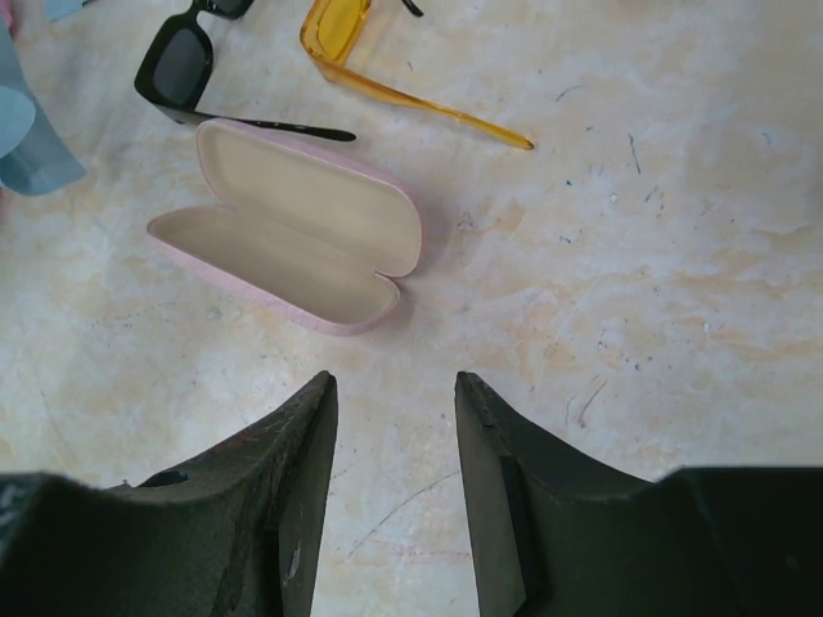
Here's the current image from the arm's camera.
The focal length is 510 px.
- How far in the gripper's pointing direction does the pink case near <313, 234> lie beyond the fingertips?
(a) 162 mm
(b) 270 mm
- a
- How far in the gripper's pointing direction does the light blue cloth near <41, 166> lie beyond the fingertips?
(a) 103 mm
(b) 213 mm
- b
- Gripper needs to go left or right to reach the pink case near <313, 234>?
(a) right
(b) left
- b
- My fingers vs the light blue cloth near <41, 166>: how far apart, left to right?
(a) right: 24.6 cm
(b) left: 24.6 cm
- b
